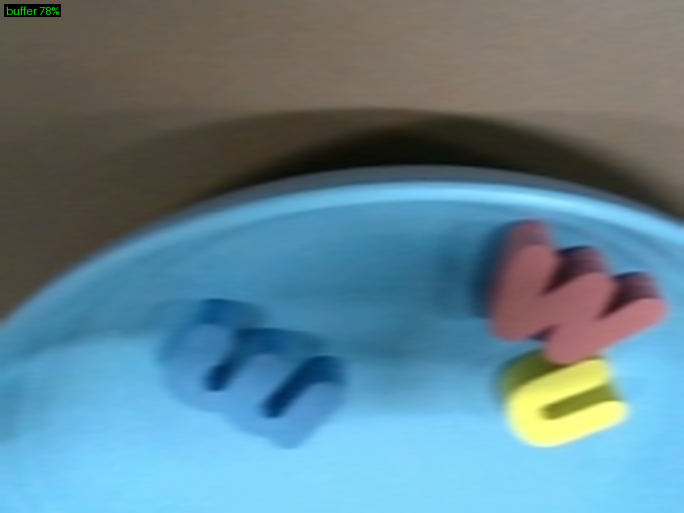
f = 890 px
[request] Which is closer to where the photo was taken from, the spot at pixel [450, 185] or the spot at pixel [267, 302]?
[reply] the spot at pixel [450, 185]
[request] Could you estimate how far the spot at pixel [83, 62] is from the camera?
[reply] 14.7 cm
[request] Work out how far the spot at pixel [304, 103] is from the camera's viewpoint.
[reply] 15.2 cm
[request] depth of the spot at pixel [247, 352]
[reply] 18.0 cm
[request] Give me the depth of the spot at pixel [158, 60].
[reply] 14.6 cm
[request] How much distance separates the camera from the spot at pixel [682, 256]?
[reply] 15.8 cm
